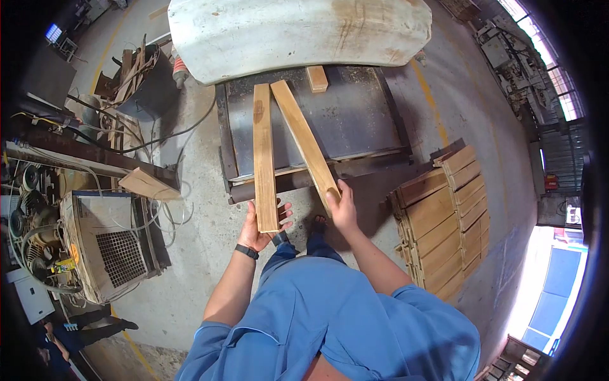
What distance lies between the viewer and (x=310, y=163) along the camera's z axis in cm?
58.8

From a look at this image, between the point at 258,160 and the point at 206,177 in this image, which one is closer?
the point at 258,160

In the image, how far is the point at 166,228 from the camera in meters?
1.36

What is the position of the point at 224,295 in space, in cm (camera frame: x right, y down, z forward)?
(-17.5, 22.0, 39.4)

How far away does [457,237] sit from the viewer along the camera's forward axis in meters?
1.23

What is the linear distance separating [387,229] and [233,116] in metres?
1.50

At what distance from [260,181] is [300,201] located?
94.7 cm

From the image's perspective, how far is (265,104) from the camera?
54.3 centimetres

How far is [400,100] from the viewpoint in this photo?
151.0cm

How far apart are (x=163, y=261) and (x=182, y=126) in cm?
115.9

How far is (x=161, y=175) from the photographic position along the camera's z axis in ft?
3.76

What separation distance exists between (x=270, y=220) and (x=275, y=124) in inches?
13.58

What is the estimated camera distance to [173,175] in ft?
4.46

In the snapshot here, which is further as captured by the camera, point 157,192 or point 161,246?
point 161,246

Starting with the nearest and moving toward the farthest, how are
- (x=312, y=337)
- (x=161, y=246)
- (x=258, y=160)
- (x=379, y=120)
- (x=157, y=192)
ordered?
(x=312, y=337) < (x=258, y=160) < (x=379, y=120) < (x=157, y=192) < (x=161, y=246)

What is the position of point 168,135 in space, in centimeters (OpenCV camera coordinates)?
(-113.9, -57.0, 135.9)

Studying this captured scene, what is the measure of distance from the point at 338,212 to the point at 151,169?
1.19 meters

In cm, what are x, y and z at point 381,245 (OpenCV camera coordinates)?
(70.8, 37.9, 153.8)

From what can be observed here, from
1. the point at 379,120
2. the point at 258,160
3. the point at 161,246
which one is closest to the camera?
the point at 258,160

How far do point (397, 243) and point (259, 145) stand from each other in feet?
5.04

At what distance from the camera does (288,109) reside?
22.34 inches

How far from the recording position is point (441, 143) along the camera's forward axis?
163.7 cm
